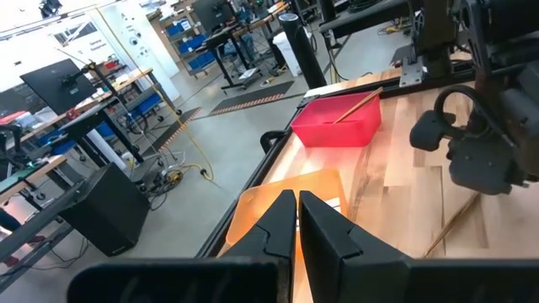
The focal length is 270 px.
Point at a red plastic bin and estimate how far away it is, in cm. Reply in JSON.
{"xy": [321, 134], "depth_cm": 61.5}
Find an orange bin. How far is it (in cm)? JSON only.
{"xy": [321, 182], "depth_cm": 46.9}
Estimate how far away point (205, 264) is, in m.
0.035
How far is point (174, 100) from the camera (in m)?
5.661
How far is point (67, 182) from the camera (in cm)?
263.5
